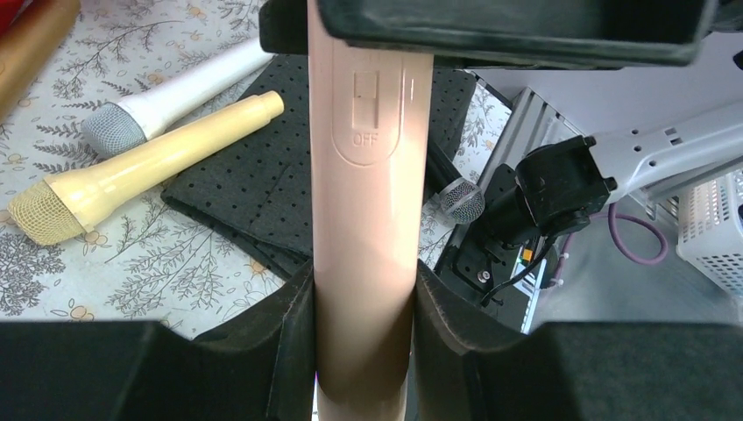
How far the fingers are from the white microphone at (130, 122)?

27.2cm

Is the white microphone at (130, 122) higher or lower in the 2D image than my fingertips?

higher

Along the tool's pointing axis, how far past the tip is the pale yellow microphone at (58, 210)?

8.9cm

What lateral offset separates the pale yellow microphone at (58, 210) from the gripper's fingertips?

22.0cm to the left

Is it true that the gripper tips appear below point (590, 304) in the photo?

no

